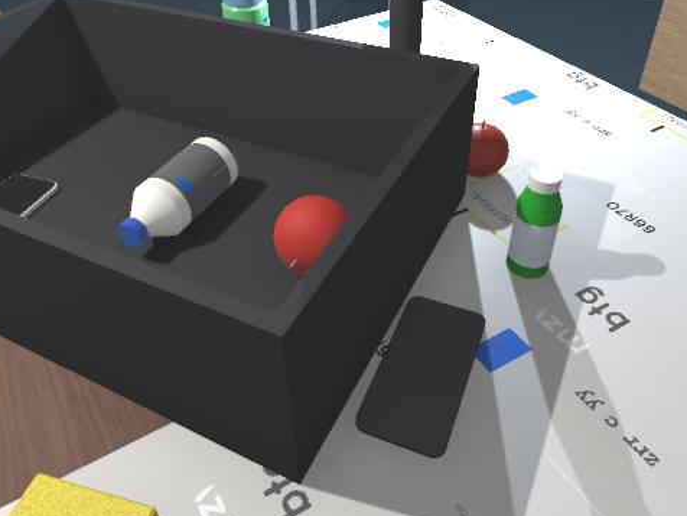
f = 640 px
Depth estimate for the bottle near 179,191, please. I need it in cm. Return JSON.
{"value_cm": 67.6}

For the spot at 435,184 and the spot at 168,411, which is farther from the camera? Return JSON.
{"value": "spot at 435,184"}

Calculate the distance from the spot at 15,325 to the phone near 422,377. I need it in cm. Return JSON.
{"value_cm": 36.8}

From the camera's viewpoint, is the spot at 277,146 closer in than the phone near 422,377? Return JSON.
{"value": false}

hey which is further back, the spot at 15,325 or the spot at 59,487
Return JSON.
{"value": "spot at 15,325"}

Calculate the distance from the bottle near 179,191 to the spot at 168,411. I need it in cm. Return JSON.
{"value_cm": 24.4}

